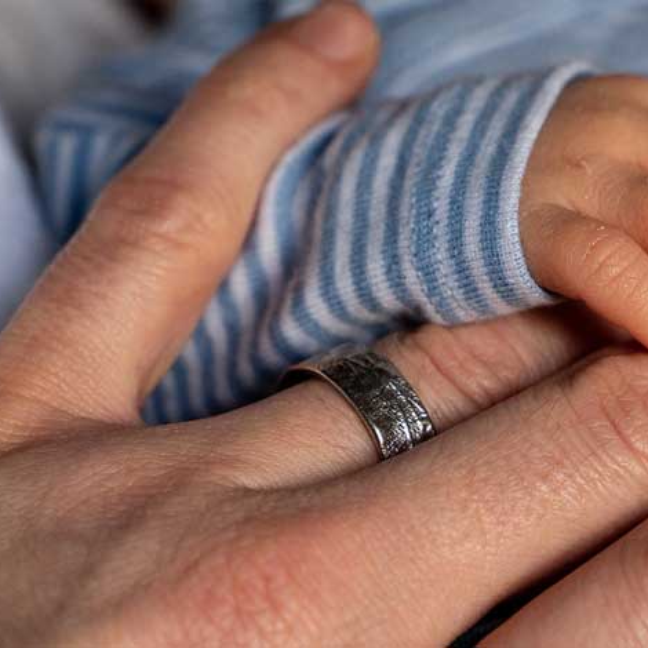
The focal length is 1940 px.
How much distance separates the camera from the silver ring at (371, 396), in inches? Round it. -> The estimated depth of the silver ring at (371, 396) from the camera is 12 inches.
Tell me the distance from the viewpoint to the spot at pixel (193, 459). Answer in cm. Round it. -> In this image, the depth of the spot at pixel (193, 459) is roughly 28 centimeters.
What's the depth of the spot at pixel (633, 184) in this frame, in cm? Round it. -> The depth of the spot at pixel (633, 184) is 29 centimeters.
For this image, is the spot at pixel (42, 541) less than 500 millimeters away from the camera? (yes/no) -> yes
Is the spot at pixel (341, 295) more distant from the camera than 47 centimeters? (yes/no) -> no
